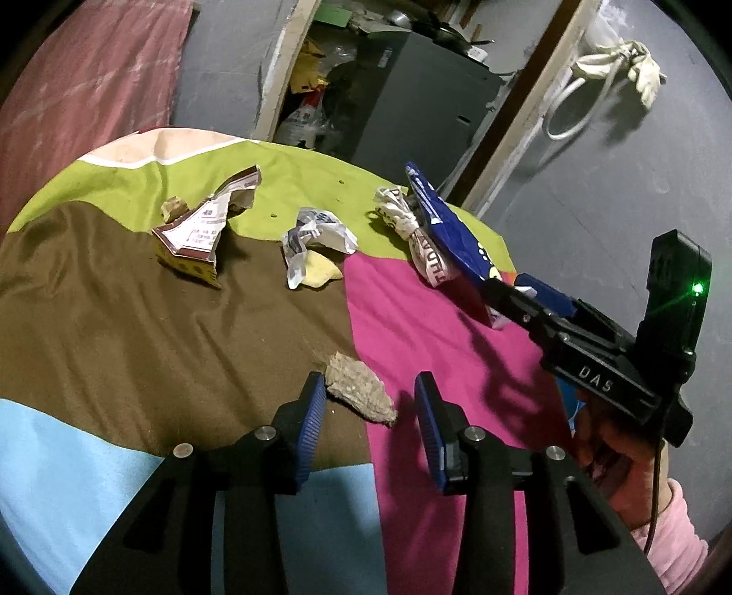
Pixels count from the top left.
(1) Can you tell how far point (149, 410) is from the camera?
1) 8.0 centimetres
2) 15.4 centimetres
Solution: 1
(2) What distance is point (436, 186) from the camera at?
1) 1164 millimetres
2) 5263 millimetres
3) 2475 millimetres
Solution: 1
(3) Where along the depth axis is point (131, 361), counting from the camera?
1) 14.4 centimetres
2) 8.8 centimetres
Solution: 2
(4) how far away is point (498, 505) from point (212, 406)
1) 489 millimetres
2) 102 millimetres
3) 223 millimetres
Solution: 2
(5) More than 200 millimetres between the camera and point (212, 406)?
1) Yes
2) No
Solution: 2
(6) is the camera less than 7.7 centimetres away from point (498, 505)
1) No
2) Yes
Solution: 2
